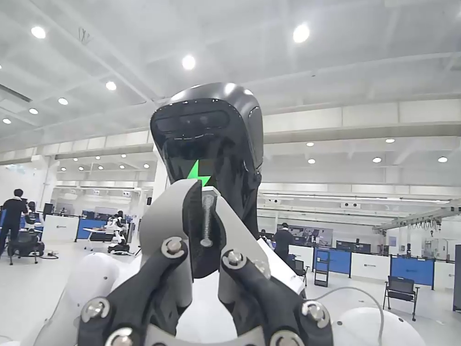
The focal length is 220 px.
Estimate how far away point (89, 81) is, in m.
5.104
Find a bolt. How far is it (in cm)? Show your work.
Location: (209, 200)
Opposite edges: (206, 247), (208, 194)
Span in pixels = √((208 - 206)² + (247 - 194)²) = 53 px
True span ≈ 3.0 cm
Distance = focal length · true span / span in pixels = 220 · 3.0 / 53 = 12.5 cm
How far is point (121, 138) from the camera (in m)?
7.082
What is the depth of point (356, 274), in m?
6.269
